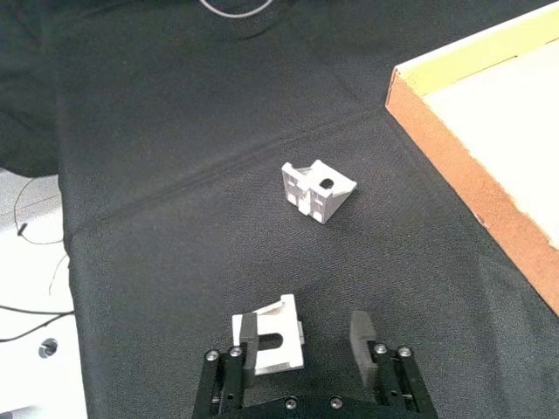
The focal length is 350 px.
- Camera distance of pixel (209, 84)? Don't use digits.
- Thirty-one centimetres
- How far away from the viewer does pixel (507, 189) sit? Don't use digits.
- Twenty centimetres
- At what distance from the camera does pixel (422, 128) appear? Don't use digits.
- Twenty-five centimetres
